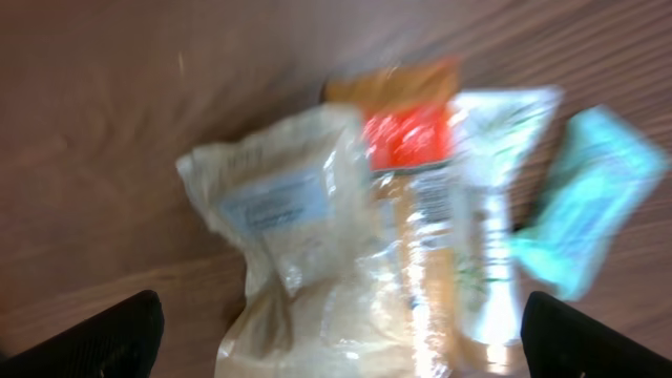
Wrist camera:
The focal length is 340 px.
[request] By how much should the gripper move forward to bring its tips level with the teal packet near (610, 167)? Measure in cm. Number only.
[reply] 15.6
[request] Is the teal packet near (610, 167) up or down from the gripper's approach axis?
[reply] down
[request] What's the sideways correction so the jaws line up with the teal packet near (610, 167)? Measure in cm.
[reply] right: 19.8
